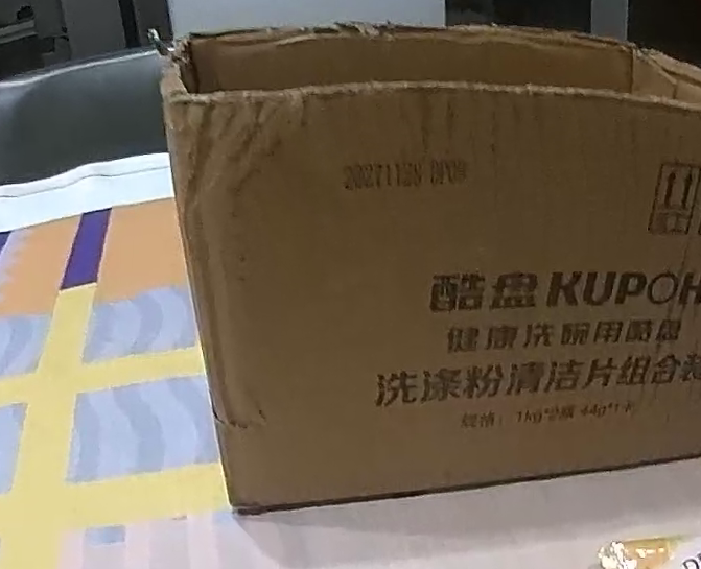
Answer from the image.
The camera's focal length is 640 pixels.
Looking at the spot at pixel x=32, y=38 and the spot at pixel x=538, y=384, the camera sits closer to the spot at pixel x=538, y=384.
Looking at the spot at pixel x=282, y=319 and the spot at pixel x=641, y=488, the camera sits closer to the spot at pixel x=282, y=319.
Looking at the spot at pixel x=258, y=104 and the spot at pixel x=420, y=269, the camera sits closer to the spot at pixel x=258, y=104.
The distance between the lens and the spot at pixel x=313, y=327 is 7 inches.
